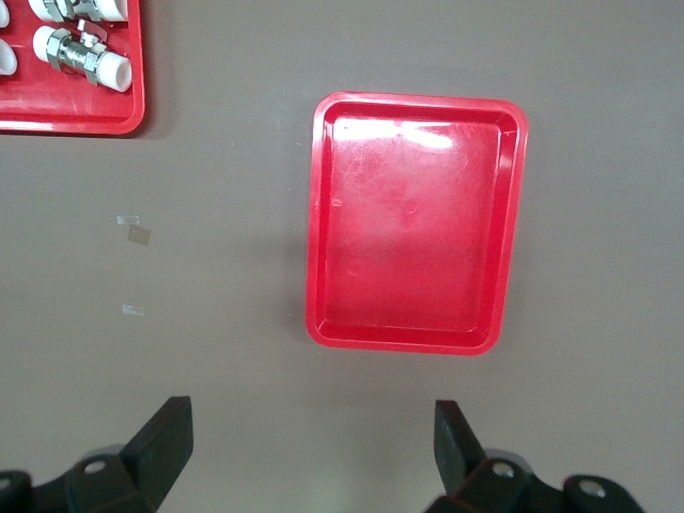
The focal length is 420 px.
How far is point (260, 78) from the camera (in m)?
0.528
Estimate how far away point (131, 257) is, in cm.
58.1
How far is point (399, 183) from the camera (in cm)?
54.7
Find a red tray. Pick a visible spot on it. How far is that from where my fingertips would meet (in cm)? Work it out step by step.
Where the fingertips would meet: pixel (317, 408), depth ~ 16.4 cm
Red tray: pixel (417, 175), depth ~ 54.4 cm
Forward = object depth - fingertip depth = 54.4 - 16.4 = 38.0 cm
Right of the fingertips ~ 10.6 cm
Down from the fingertips ~ -16.8 cm
Straight-line distance = sqrt(forward**2 + right**2 + down**2) = sqrt(38.0**2 + 10.6**2 + (-16.8)**2) = 42.9 cm
